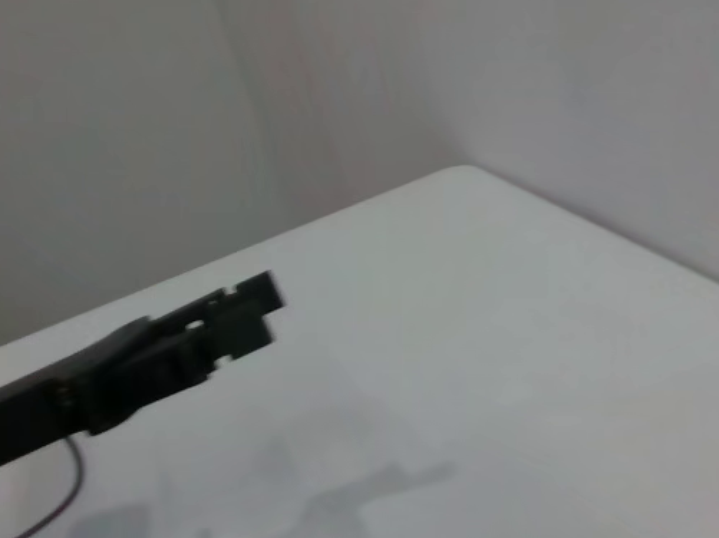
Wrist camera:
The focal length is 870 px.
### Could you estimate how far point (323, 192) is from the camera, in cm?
Around 117.1 cm.

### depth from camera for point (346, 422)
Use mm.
Around 538 mm.

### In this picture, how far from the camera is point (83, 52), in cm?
Around 104.4 cm.

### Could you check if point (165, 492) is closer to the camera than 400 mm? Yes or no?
No.

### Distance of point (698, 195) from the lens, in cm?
Around 55.2 cm.

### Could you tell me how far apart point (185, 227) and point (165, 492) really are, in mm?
Around 688 mm.

